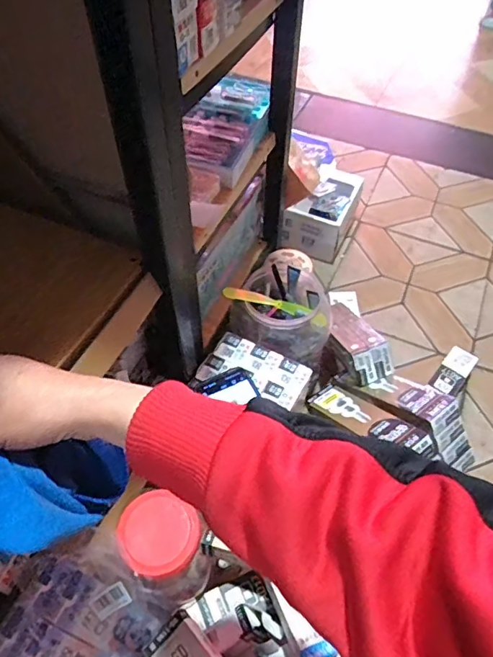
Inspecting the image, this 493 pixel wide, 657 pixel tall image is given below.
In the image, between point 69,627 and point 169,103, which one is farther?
point 69,627

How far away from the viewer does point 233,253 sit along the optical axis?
2.687ft

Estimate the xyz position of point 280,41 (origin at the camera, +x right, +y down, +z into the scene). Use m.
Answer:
(0.044, -0.379, 0.653)

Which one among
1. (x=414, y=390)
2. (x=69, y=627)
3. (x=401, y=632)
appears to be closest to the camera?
(x=401, y=632)

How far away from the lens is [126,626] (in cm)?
56.3

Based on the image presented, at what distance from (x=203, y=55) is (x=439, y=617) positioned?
468mm

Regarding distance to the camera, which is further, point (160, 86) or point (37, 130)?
point (37, 130)

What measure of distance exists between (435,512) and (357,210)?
98.5 cm

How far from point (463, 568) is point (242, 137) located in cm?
61.4

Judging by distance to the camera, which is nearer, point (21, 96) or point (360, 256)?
point (21, 96)

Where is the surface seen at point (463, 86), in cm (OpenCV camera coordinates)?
(67.7, -75.6, 154.0)

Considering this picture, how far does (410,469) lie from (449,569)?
64 mm

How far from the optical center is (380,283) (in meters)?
1.04

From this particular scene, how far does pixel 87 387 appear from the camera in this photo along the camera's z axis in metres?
0.33

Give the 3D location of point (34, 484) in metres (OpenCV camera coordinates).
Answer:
(-0.143, 0.105, 0.334)

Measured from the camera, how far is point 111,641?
0.54m

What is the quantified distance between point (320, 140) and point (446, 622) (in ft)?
4.10

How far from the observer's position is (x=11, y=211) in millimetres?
570

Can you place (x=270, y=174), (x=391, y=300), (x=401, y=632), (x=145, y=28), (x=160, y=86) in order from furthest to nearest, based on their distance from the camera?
(x=391, y=300), (x=270, y=174), (x=160, y=86), (x=145, y=28), (x=401, y=632)

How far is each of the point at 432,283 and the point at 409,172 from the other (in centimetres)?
40.5

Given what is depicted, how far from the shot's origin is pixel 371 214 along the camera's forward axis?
115.0 centimetres

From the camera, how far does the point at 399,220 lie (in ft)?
3.69

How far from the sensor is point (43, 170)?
55.9cm
